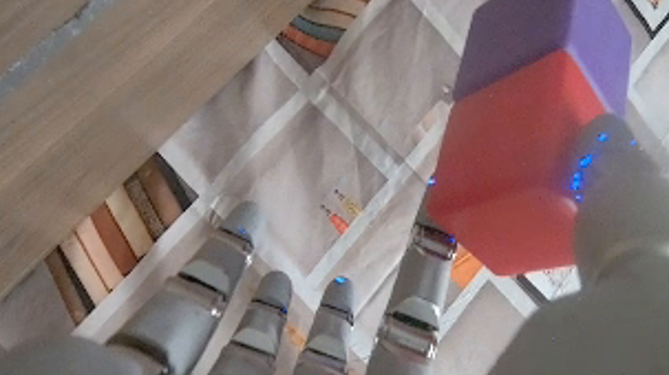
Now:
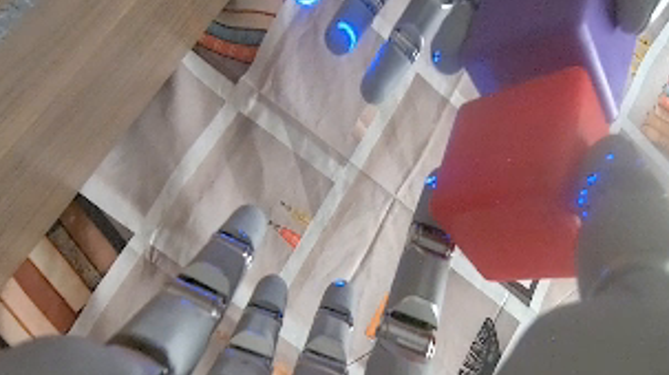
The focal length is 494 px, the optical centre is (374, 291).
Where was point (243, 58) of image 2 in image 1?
[321, 52]
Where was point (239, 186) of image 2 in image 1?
[300, 169]
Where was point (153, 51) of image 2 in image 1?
[241, 34]
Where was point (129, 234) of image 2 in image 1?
[194, 196]
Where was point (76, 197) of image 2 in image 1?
[153, 155]
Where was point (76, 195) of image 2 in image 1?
[154, 153]
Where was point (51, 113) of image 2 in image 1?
[146, 72]
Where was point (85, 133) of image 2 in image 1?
[171, 97]
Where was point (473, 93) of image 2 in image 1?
hidden
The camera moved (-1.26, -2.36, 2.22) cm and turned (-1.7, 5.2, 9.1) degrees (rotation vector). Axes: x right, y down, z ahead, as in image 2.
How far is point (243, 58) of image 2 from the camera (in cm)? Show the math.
Match in image 1: (321, 52)
Lens distortion: small, but non-square pixels can throw off triangulation
Depth ≈ 55.7 cm
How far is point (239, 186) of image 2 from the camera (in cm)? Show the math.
Match in image 1: (300, 169)
Lens distortion: small, but non-square pixels can throw off triangulation
Depth ≈ 55.3 cm
